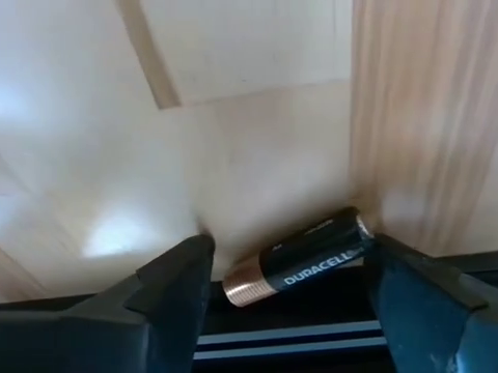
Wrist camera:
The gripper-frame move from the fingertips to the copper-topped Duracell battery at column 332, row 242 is 1.2 centimeters to the right, 0.8 centimeters up and 1.2 centimeters back.
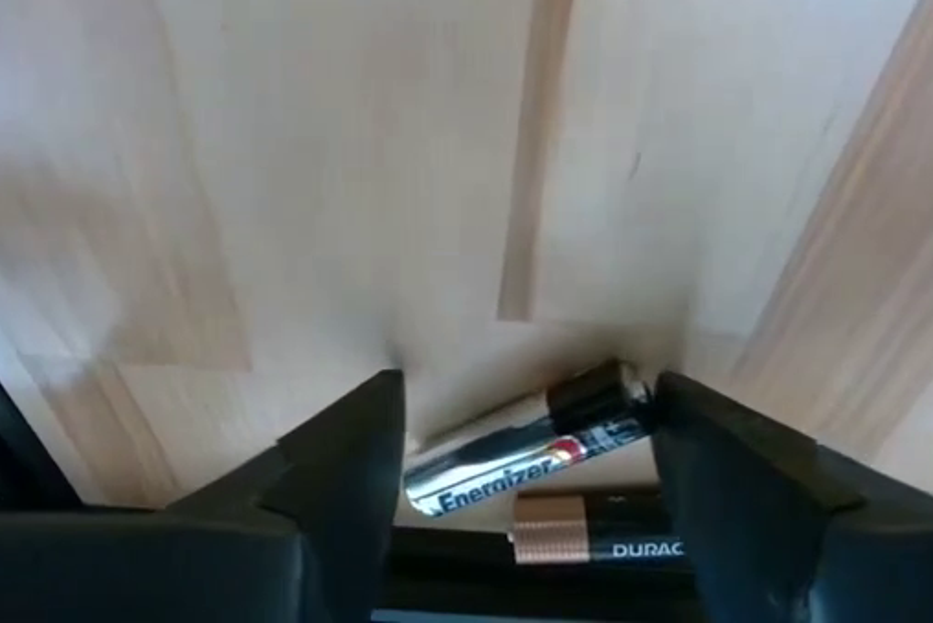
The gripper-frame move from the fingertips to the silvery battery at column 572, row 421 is 0.8 centimeters to the right, 0.1 centimeters down and 0.7 centimeters back.
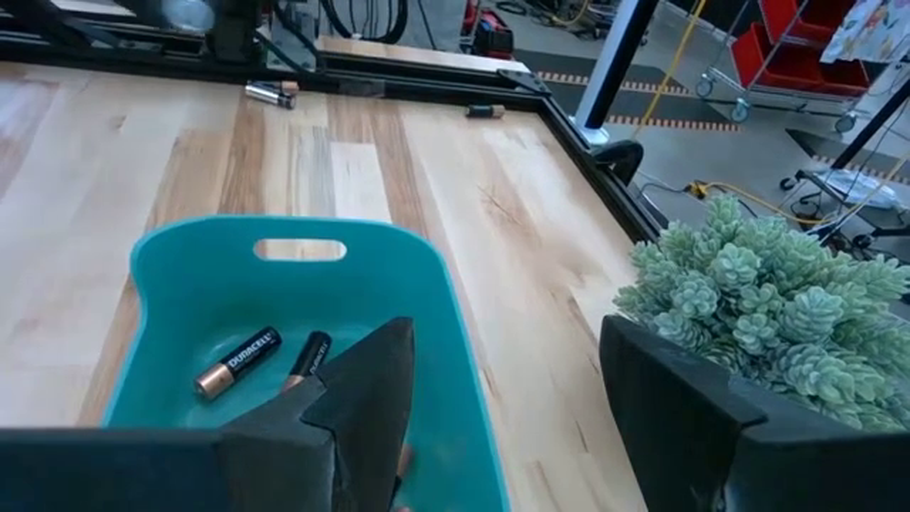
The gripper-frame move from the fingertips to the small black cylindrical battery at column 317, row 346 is 9.3 centimeters to the left, 8.4 centimeters down and 13.2 centimeters forward.
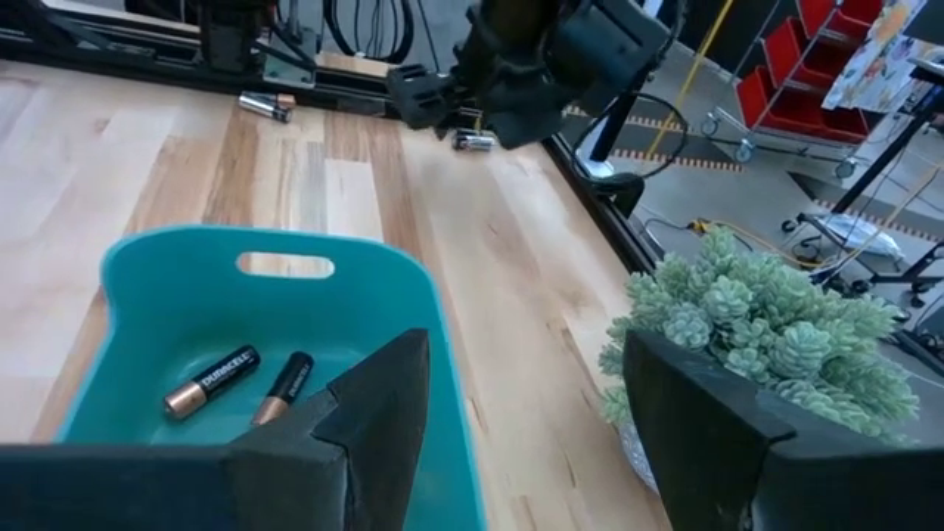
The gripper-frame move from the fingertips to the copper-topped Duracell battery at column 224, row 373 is 14.1 centimeters to the left, 8.1 centimeters down and 11.3 centimeters forward.
